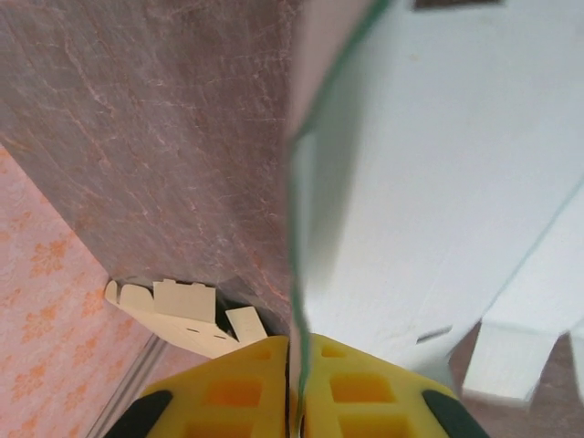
The z-distance from the camera to the spot at (97, 121) is 23.0 cm.
The range from the camera to the spot at (362, 78) is 11.9 cm.
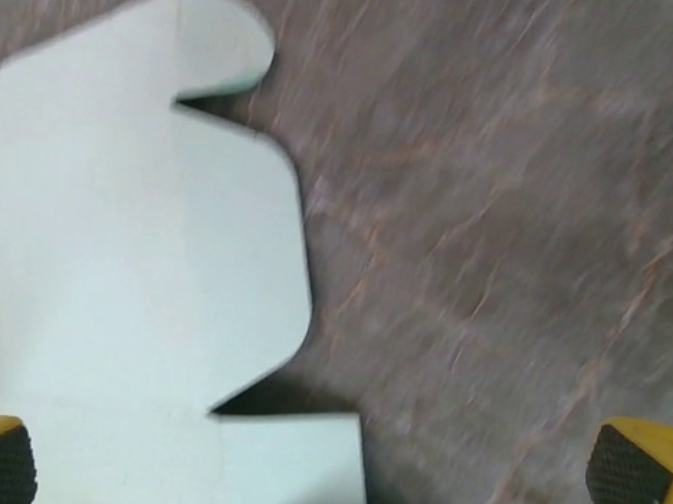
The z-distance from the camera to the spot at (600, 402) is 14.6 cm.
The range from the camera to the spot at (10, 325) is 23.8 cm.
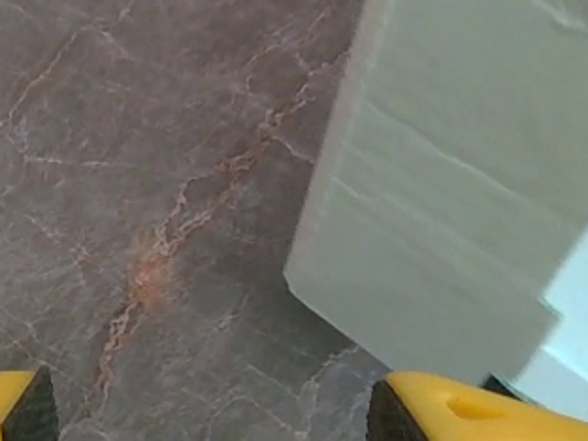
The z-distance from the camera to the spot at (326, 244) is 14.5 cm.
The range from the camera to the spot at (285, 140) is 21.9 cm.
